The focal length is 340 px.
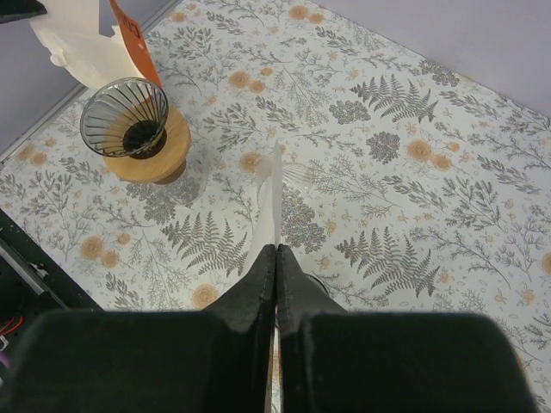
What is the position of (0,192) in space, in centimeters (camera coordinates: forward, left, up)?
(61.0, 51.0, 3.3)

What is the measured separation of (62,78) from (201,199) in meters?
0.43

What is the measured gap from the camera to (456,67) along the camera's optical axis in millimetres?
610

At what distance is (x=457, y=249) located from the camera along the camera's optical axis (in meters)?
0.51

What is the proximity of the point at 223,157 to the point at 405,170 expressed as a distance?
31.2 cm

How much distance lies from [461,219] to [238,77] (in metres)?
0.47

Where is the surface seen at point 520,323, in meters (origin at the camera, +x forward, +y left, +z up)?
(0.472, -0.342, -0.160)

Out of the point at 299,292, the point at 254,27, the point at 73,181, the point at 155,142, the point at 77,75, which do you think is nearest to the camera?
the point at 299,292

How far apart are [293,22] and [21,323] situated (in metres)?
0.73

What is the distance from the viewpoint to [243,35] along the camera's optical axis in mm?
688

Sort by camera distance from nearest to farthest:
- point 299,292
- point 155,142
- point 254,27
point 299,292, point 155,142, point 254,27

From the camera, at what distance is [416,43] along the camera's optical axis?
2.048 ft

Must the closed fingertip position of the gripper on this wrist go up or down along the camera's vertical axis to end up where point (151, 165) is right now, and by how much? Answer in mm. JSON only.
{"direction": "up", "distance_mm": 77}

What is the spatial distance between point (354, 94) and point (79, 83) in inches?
22.00

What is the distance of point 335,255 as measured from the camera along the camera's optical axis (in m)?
0.52

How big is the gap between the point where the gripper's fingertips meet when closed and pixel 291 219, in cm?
40.0

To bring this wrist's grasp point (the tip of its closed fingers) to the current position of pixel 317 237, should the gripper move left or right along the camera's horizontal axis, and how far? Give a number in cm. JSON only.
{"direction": "right", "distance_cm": 6.2}

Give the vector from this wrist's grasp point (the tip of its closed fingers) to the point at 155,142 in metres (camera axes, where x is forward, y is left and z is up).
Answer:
(0.271, 0.153, 0.104)

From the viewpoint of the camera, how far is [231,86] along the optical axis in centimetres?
64.7

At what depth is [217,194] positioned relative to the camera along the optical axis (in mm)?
575

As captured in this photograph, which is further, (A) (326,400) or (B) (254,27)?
(B) (254,27)

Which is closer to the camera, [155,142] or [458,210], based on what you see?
[155,142]

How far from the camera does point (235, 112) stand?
62.7 cm

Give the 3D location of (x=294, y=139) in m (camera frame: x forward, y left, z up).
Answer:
(0.597, -0.028, 0.124)

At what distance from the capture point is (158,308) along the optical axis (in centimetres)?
51.8

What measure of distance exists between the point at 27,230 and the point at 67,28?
33.9 centimetres

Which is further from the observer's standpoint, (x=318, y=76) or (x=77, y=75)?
(x=318, y=76)
